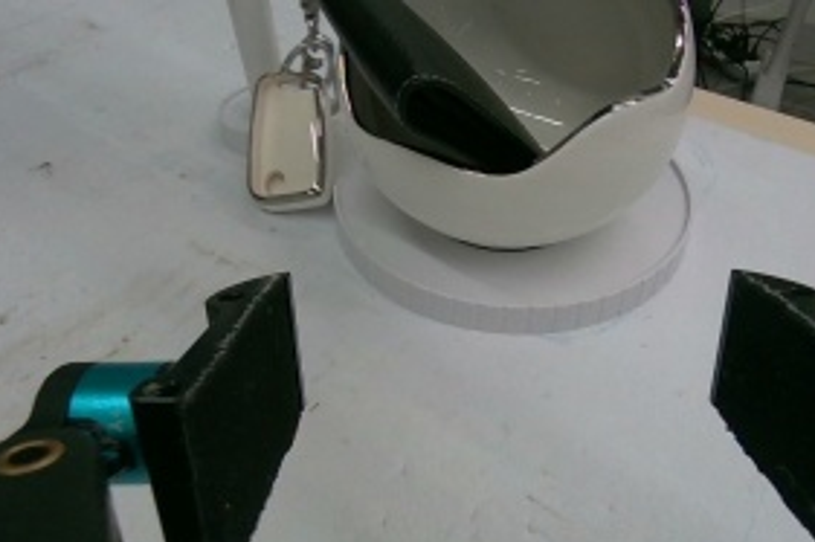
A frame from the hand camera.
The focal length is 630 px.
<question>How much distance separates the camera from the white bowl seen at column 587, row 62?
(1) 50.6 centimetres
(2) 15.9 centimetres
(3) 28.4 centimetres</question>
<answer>3</answer>
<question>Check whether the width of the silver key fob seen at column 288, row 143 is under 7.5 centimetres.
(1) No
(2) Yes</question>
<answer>2</answer>
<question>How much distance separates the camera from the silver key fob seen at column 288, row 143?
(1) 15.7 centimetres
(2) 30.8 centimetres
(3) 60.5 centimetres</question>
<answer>2</answer>
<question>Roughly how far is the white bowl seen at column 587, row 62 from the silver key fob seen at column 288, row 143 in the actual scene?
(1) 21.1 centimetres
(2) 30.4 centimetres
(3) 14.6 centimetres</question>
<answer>3</answer>
